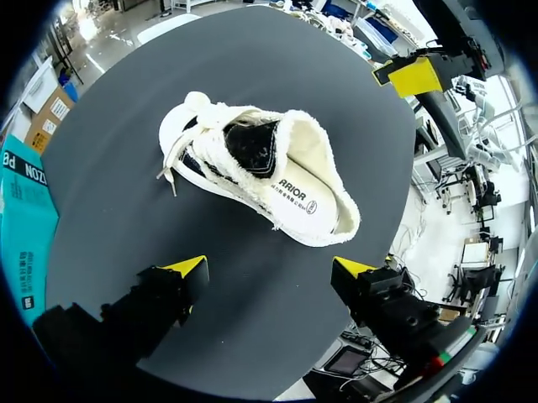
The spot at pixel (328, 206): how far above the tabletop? 0.028 m
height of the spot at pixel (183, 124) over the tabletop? 0.053 m
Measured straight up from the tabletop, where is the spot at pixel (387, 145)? 0.000 m
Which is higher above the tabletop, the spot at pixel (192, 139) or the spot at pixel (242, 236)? the spot at pixel (192, 139)
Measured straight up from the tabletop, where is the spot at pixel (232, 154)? 0.085 m
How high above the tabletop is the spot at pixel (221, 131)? 0.082 m
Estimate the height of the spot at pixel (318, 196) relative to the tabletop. 0.027 m
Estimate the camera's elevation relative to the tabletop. 0.210 m
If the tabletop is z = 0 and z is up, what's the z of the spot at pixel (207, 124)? 0.084 m
